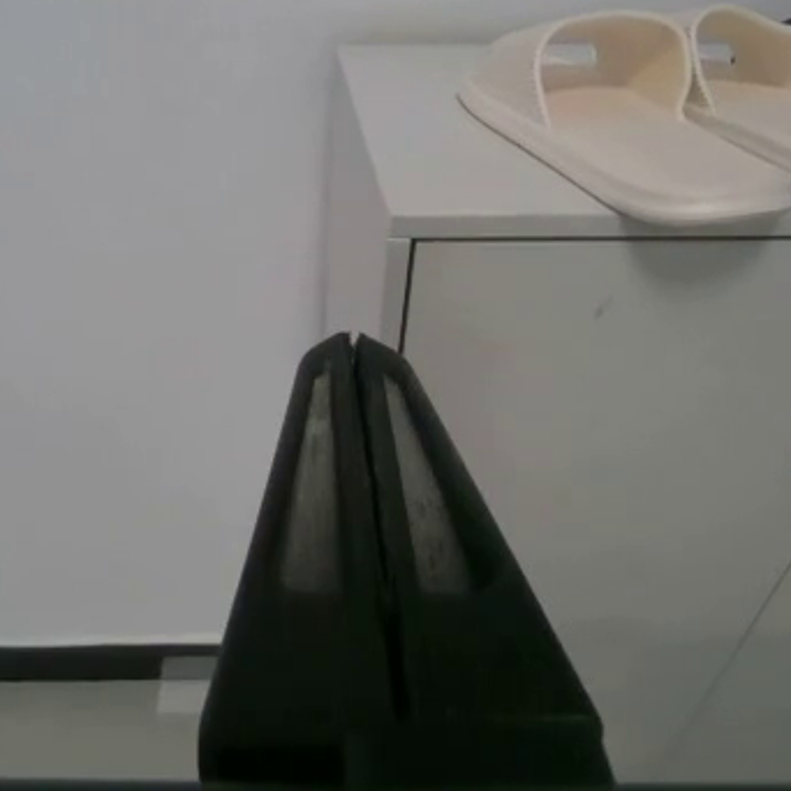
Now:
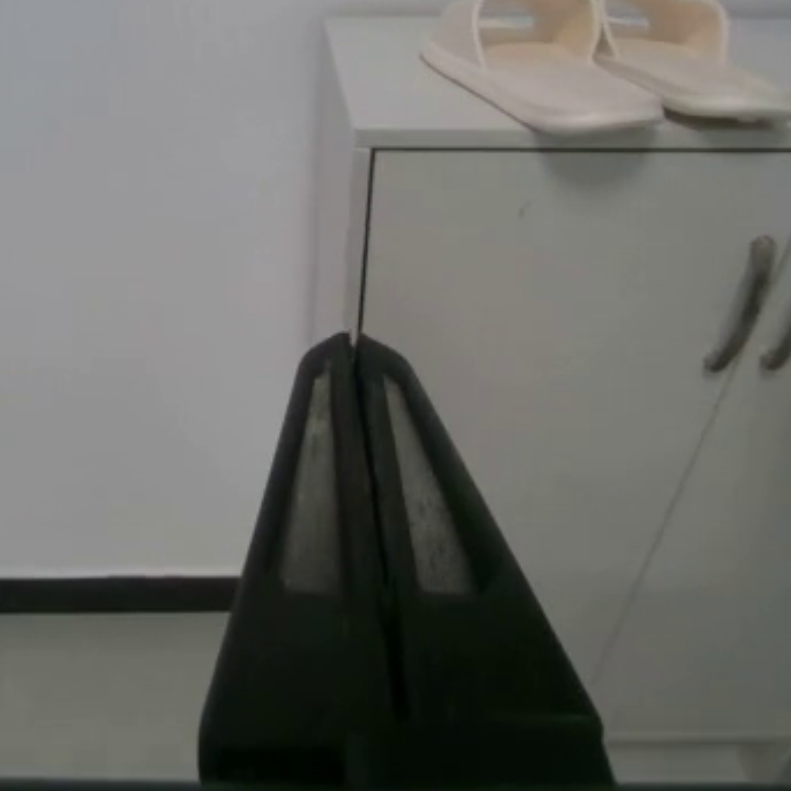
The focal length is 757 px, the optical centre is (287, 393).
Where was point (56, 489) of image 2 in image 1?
[37, 558]
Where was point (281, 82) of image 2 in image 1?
[288, 118]
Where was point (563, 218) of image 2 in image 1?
[650, 319]
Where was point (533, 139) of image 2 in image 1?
[619, 227]
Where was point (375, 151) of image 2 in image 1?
[416, 242]
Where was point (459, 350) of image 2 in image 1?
[510, 470]
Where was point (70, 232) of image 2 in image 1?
[46, 286]
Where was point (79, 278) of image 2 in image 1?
[58, 336]
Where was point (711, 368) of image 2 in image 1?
out of view
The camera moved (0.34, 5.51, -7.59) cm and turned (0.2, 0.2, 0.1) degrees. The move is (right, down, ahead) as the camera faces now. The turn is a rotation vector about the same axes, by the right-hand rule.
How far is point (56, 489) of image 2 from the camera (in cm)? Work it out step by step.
Match in image 1: (37, 558)
Lens distortion: small
With the camera's turn undone = (37, 558) rotated by (-0.2, -0.2, -0.1) degrees = (34, 561)
Disparity in y = 561 − 489 = 72 px
Pixels from centre = 561 − 393 = 168 px
Depth = (focal length × move down − pixels from centre × move ahead) / disparity = (757 × 5.51 − 168 × (-7.59)) / 72 = (4171.07 − (-1275.12)) / 72 = 5446.19 / 72 = 75.6 cm
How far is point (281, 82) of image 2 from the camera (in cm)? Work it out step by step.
Match in image 1: (288, 118)
Lens distortion: small
With the camera's turn undone = (288, 118) rotated by (-0.2, -0.2, -0.1) degrees = (285, 121)
Disparity in y = 121 − 82 = 39 px
Pixels from centre = 121 − 393 = -272 px
Depth = (focal length × move down − pixels from centre × move ahead) / disparity = (757 × 5.51 − (-272) × (-7.59)) / 39 = (4171.07 − 2064.48) / 39 = 2106.59 / 39 = 54.0 cm
